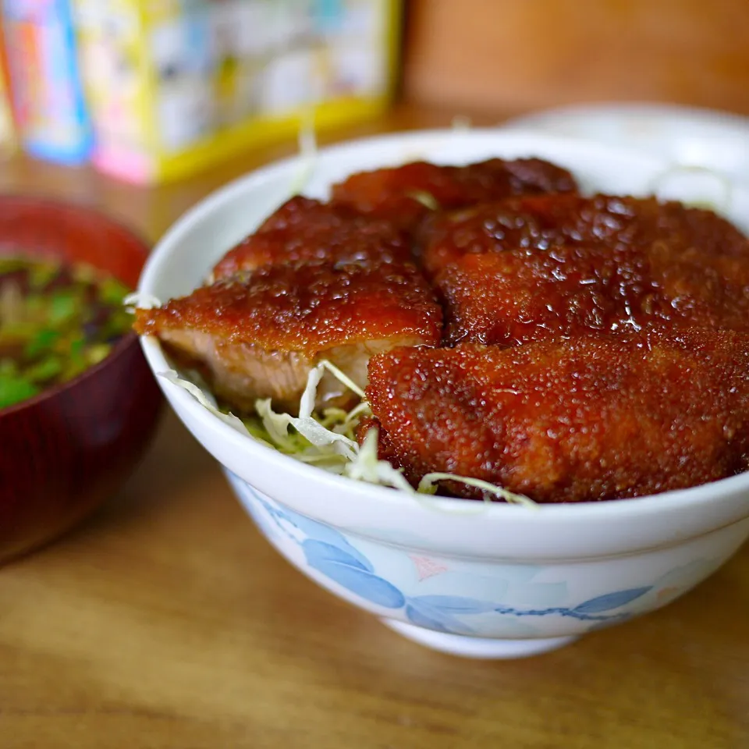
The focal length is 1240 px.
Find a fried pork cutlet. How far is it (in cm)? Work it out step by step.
Position in the image: (294, 328)
Opposite edges: (140, 332), (439, 309)
Apparent span = √((439 − 140)² + (332 − 309)²) = 300 px
True span ≈ 6.7 cm
Depth = focal length × true span / apparent span = 1240 × 6.7 / 300 = 27.7 cm
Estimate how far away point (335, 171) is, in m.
0.36
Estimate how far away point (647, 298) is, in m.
0.28
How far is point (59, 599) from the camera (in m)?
0.30
